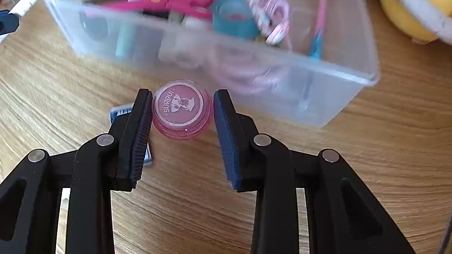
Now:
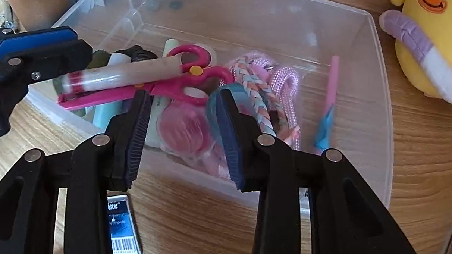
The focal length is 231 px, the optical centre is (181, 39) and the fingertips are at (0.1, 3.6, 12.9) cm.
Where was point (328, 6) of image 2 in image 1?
out of view
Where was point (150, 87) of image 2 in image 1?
[165, 3]
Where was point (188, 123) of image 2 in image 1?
[196, 33]
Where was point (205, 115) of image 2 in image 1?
[210, 25]
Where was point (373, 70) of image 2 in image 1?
[353, 3]
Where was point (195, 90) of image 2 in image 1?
[202, 8]
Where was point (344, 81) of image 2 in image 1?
[331, 17]
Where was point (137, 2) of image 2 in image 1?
out of view
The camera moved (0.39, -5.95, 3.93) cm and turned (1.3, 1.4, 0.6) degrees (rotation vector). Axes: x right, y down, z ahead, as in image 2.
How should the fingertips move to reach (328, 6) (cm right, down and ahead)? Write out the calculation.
Same point in image 1: out of view, so can't triangulate
Depth ~ 16.3 cm
Right of the camera ~ 12.4 cm
Down from the camera ~ -2.8 cm
From the fingertips = (right, down, depth) - fingertips = (12.4, -2.8, 16.3) - (0.1, 3.6, 12.9) = (12.3, -6.4, 3.4) cm
Would the fingertips close on that exact spot? no
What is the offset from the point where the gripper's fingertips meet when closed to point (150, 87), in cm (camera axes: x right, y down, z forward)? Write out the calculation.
Same point in image 1: (165, 3)
Lens distortion: small
Without the rotation = (165, 3) rotated by (-1.3, -1.4, -0.6) degrees = (159, 8)
Parallax in y = 8 - 87 = -79 px
Pixels from centre = 8 - 39 = -31 px
Depth = (focal length * move down - pixels from centre * move ahead) / parallax = (231 * (-5.95) - (-31) * 3.93) / (-79) = (-1374.45 - (-121.83)) / (-79) = -1252.62 / (-79) = 15.9 cm
Right of the camera = (x - centre x) * depth / focal length = (150 - 181) * 15.9 / 231 = -2.1 cm
Down from the camera = (y - centre y) * depth / focal length = (87 - 39) * 15.9 / 231 = 3.3 cm
From the fingertips = (right, down, depth) - fingertips = (-2.1, 3.3, 15.9) - (0.1, 3.6, 12.9) = (-2.2, -0.3, 3.0) cm
Would the fingertips close on that exact spot? no
